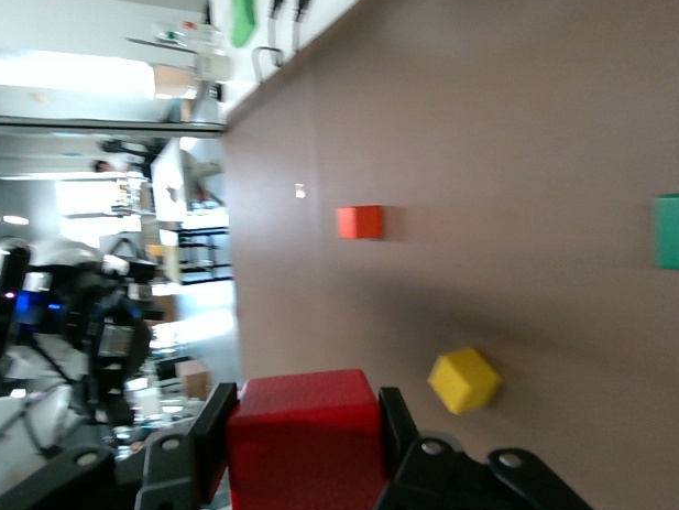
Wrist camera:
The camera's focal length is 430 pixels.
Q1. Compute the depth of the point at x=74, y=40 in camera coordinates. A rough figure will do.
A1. 2767 mm

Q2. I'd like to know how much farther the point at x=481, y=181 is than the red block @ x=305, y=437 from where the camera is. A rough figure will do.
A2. 349 mm

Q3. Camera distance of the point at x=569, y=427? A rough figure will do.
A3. 411 mm

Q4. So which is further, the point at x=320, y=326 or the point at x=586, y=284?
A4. the point at x=320, y=326

